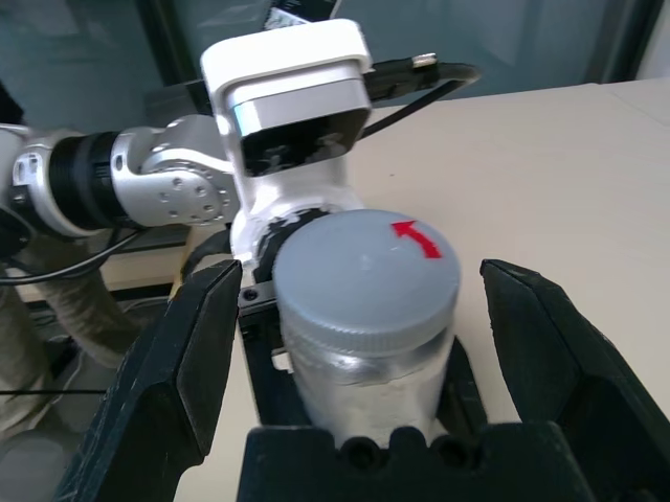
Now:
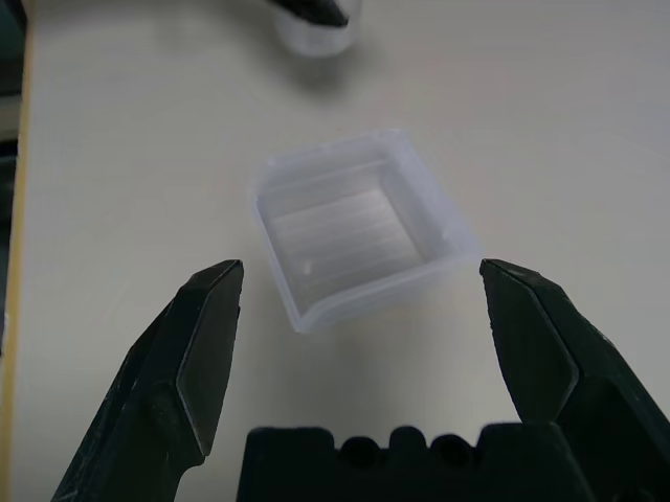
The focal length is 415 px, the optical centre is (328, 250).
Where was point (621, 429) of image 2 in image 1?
on the gripper
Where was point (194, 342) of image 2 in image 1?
on the gripper
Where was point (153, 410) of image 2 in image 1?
on the gripper
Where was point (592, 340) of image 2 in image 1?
on the gripper
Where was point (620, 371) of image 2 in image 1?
on the gripper
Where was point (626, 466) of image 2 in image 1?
on the gripper
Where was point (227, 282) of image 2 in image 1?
on the gripper
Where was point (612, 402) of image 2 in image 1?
on the gripper
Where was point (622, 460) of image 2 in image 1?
on the gripper
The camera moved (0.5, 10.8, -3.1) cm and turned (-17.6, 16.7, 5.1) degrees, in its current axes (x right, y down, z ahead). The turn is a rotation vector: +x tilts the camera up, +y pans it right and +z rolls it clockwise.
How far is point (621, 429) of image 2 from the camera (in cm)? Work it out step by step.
In image 1: it moves with the camera, so can't triangulate
Depth by eye ~ 7.0 cm
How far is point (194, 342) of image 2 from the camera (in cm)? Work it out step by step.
In image 1: it moves with the camera, so can't triangulate
Depth by eye ~ 8.3 cm
